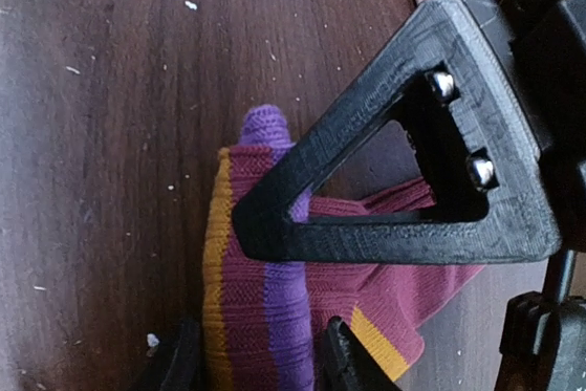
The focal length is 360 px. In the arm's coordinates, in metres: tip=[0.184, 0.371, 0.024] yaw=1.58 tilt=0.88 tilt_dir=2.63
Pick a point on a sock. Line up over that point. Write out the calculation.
Sock: at (267, 312)
Going straight down, the gripper lands at: (261, 333)
Error right in the picture: about -0.004 m
Error up in the picture: about 0.008 m
Picture right, in the arm's axes = (cos(yaw), sin(yaw)) = (cos(1.58), sin(1.58)) = (-0.009, 1.000)
Picture up, in the arm's axes = (-sin(yaw), cos(yaw)) = (-1.000, -0.009)
Move = error right * picture right + error up * picture up = -0.004 * (-0.009, 1.000) + 0.008 * (-1.000, -0.009) = (-0.008, -0.004) m
Goal = tip + move = (0.184, 0.371) + (-0.008, -0.004) = (0.176, 0.367) m
Length of the move = sqrt((-0.008)^2 + (-0.004)^2) = 0.009 m
Lined up already (within 0.02 m)? 0.009 < 0.02, so yes
